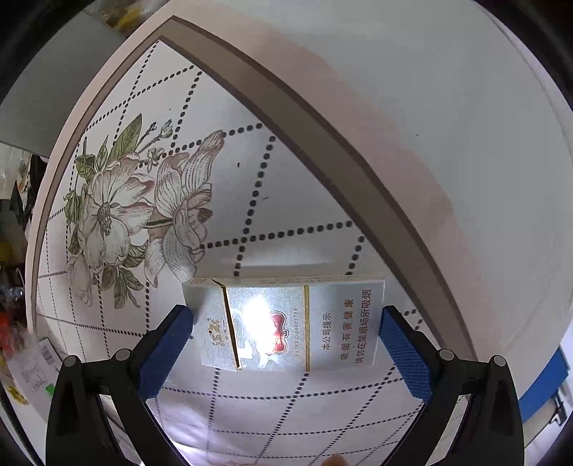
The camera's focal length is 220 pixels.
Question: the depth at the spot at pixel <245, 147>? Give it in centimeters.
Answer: 11cm

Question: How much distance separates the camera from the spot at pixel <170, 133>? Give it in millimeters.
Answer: 109mm

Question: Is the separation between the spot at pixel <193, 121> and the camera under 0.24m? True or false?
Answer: True

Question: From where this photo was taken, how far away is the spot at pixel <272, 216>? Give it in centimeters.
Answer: 11cm

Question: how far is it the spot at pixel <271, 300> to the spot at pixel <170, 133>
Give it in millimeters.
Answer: 113mm

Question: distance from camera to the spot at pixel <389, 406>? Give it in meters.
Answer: 0.13m

